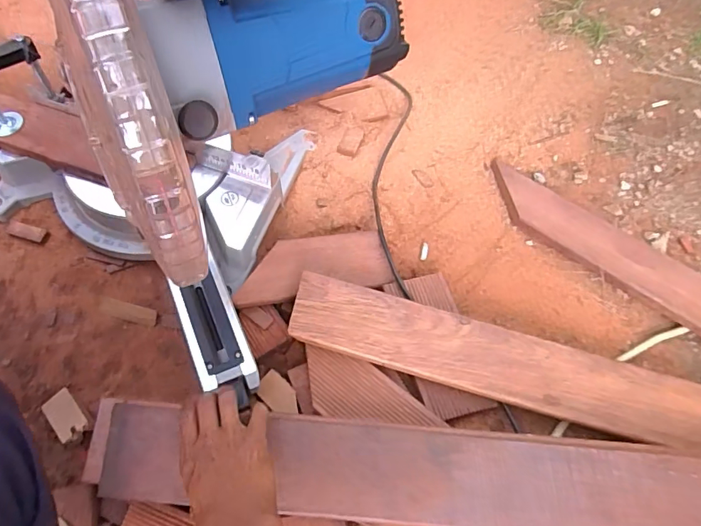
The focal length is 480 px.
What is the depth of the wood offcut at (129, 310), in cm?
68.0
